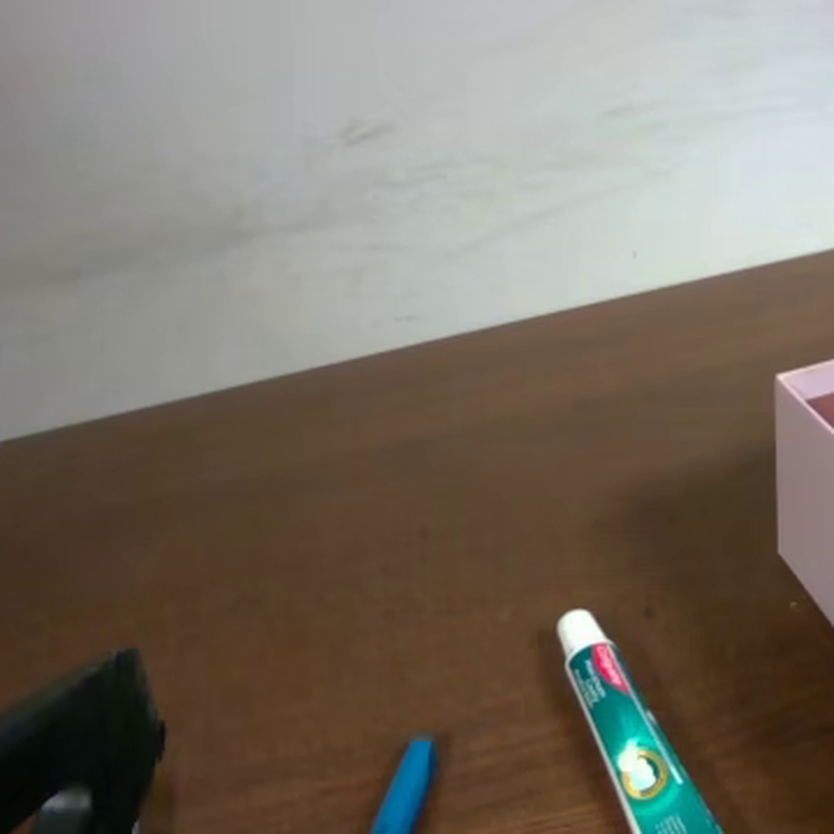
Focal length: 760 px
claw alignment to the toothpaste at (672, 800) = 47 mm right, 138 mm down
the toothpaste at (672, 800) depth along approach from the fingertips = 87 mm
